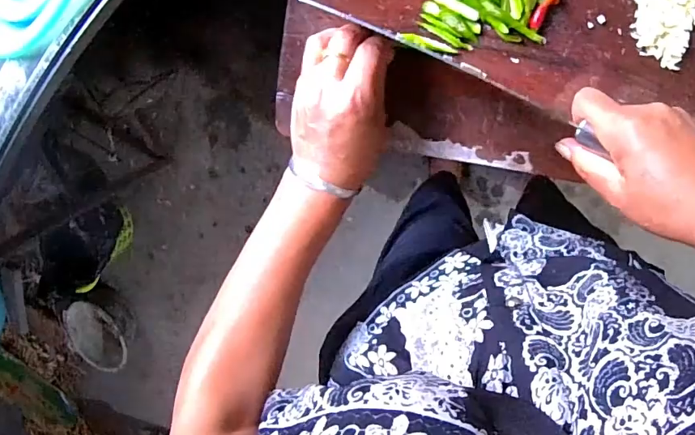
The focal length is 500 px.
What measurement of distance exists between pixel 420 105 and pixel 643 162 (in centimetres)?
19.2

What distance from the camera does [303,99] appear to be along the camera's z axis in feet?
1.14

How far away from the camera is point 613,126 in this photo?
0.24 m

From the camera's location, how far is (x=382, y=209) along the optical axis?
1316 millimetres

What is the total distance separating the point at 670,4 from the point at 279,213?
0.34 meters

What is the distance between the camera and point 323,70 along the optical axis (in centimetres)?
33.1

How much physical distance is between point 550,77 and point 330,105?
6.77 inches

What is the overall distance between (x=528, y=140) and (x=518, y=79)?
5.0 cm

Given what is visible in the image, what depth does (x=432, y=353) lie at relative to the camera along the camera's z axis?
27.7 centimetres

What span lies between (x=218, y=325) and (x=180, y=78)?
1.06 m

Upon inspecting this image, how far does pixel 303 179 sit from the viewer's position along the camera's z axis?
367mm

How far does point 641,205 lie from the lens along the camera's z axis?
0.24 m

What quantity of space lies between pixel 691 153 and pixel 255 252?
0.942 feet

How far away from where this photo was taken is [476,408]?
184mm

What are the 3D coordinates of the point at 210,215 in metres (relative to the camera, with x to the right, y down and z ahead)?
(-0.394, -0.010, 1.384)

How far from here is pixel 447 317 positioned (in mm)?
300

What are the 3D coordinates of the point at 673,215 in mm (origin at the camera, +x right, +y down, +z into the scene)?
(170, -3, 222)

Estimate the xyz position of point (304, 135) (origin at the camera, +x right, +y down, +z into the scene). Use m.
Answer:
(-0.032, -0.058, 0.354)
